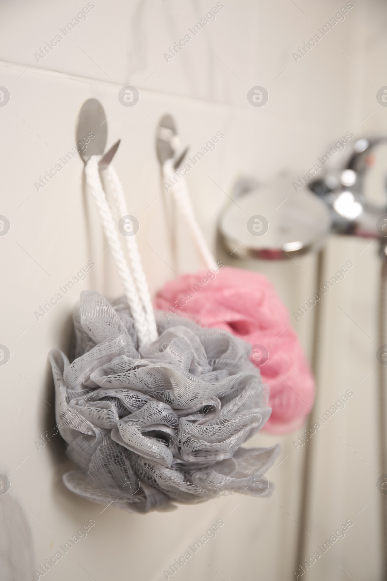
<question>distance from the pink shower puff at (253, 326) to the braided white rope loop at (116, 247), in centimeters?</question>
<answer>They're about 10.1 centimeters apart.</answer>
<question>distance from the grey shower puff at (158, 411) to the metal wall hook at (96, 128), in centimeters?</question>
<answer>They're about 14.4 centimeters apart.</answer>
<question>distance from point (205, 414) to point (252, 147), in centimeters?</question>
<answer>They're about 27.0 centimeters apart.</answer>
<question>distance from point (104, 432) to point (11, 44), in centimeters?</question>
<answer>They're about 17.4 centimeters apart.</answer>
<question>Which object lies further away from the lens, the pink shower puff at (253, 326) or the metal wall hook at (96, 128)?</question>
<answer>That's the pink shower puff.</answer>
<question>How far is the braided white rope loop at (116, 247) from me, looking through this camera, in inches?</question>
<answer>Looks like 11.6 inches.</answer>
